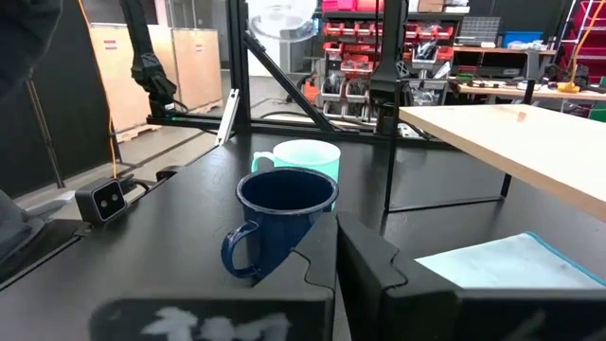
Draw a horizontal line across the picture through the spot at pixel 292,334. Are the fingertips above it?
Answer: Yes.
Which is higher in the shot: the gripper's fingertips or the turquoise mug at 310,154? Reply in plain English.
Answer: The turquoise mug at 310,154 is higher in the shot.
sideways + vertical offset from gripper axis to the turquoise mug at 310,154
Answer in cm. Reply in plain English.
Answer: To center the turquoise mug at 310,154 on the tool axis, the gripper moves 0.3cm left and 7.3cm down.
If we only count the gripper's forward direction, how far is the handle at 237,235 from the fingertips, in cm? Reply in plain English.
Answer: Looking down the gripper's axis, the fingertips are behind the handle at 237,235 by 14.1cm.
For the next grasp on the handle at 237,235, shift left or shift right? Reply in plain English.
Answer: Measured against the claw, the handle at 237,235 lies left.
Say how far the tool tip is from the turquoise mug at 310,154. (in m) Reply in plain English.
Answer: Straight-line range from the fingertips to the turquoise mug at 310,154: 0.323m.
